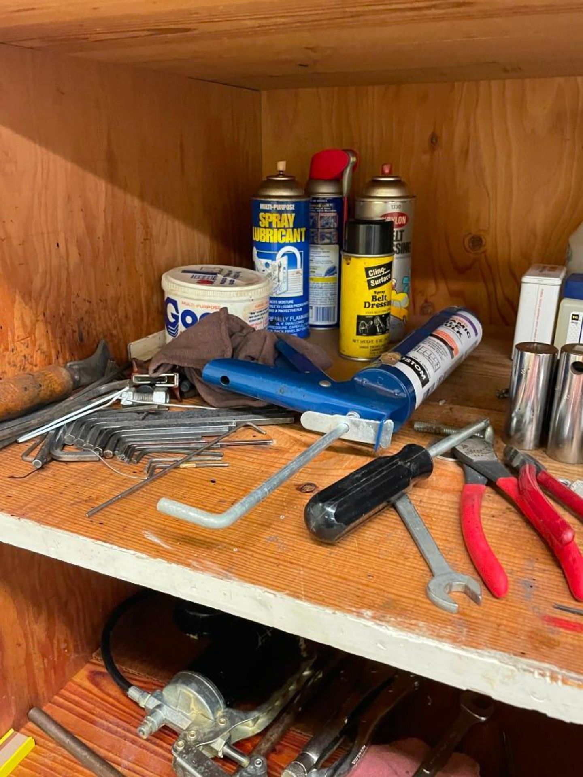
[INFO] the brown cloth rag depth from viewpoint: 0.947 m
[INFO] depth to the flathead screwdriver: 0.756 m
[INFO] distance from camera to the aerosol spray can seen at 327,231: 1.155 m
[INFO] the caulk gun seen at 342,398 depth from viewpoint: 0.860 m
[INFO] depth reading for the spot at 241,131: 1.225 m
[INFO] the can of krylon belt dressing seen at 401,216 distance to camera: 1.119 m
